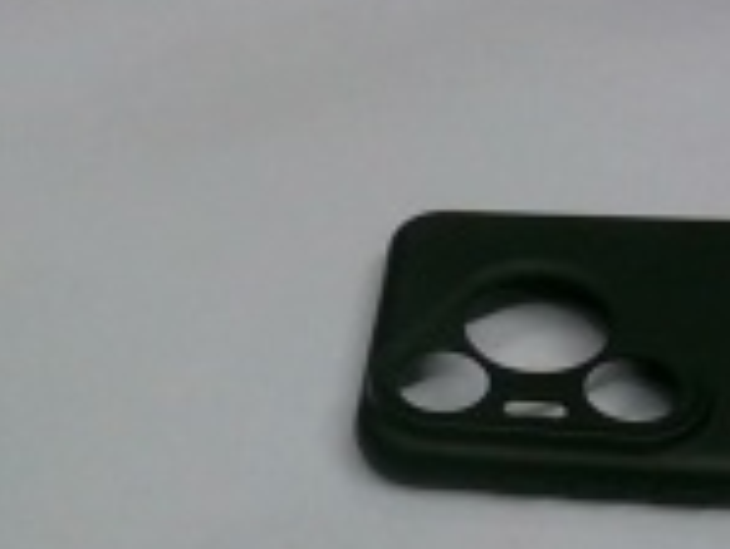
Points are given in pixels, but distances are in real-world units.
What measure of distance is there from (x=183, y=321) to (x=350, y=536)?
0.07 meters

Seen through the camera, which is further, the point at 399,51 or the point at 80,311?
the point at 399,51

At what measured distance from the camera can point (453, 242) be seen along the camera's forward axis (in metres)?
0.24

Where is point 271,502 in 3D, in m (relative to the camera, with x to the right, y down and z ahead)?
(-0.018, 0.044, 0.199)

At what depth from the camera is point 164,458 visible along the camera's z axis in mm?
210

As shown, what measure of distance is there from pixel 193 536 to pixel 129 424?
0.112 ft

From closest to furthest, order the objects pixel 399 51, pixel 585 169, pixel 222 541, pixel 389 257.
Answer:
pixel 222 541 → pixel 389 257 → pixel 585 169 → pixel 399 51

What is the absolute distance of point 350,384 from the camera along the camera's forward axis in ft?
0.73

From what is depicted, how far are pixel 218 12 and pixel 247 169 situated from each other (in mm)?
95

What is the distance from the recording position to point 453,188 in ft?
0.90

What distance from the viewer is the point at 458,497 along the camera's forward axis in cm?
19.8

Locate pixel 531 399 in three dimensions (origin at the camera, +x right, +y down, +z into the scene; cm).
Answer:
(3.1, 2.4, 20.2)

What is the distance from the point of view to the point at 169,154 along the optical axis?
29.6 centimetres

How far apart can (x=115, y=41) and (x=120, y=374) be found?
0.16 metres

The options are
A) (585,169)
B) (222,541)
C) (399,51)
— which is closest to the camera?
(222,541)

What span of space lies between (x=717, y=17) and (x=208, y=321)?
19.2 cm

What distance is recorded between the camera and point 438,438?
196 millimetres

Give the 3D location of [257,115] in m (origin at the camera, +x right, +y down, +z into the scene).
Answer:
(-0.031, -0.044, 0.309)

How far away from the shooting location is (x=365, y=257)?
0.837 ft

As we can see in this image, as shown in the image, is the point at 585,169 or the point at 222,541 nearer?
the point at 222,541

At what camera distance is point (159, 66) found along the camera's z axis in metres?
0.34

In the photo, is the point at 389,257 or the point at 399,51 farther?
the point at 399,51

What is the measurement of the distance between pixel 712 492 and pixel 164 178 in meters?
0.16
